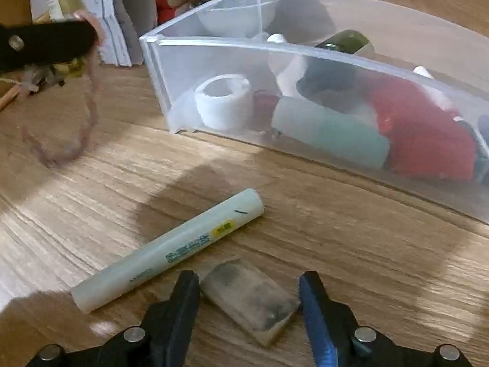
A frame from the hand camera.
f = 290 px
Operator: 2 inches of clearance, enough for the dirty eraser?
Robot: yes
Operator: distance camera the dirty eraser
Roughly is fine.
Robot: 5 inches
Operator: Depth to the pale green marker, please. Roughly is fine.
Robot: 5 inches
